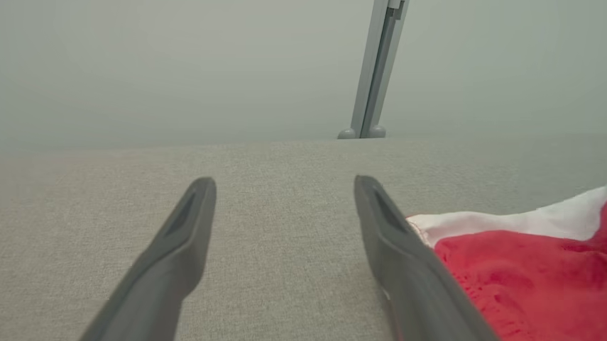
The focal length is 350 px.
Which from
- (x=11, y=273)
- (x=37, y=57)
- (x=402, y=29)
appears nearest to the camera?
(x=11, y=273)

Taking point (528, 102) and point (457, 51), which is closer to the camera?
point (457, 51)

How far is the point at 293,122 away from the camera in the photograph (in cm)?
72.9

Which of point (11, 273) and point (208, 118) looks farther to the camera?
point (208, 118)

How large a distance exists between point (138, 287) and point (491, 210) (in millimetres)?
342

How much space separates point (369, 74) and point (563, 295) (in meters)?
0.566

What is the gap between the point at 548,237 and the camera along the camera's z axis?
274 mm

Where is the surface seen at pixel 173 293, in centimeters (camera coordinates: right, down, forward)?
(-2.8, 2.6, 7.4)

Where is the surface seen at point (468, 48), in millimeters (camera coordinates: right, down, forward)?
(349, -259, 742)

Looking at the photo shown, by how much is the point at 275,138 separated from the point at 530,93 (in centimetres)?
63.0

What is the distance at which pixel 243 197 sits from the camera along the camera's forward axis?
32.2cm

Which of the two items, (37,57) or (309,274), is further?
(37,57)

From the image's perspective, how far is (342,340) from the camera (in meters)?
0.213

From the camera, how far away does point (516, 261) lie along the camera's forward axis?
0.833ft

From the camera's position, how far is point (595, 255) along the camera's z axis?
0.258m

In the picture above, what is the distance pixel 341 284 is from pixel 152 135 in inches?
21.27

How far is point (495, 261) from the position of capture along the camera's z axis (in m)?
0.253

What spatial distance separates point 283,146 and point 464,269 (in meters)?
0.252

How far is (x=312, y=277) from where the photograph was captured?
0.249m

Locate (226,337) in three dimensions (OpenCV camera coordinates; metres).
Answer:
(-0.046, 0.099, 0.207)

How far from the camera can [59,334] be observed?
19.9 centimetres

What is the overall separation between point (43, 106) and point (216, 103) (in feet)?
0.973

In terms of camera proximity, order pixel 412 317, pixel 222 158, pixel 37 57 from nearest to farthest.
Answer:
pixel 412 317
pixel 222 158
pixel 37 57
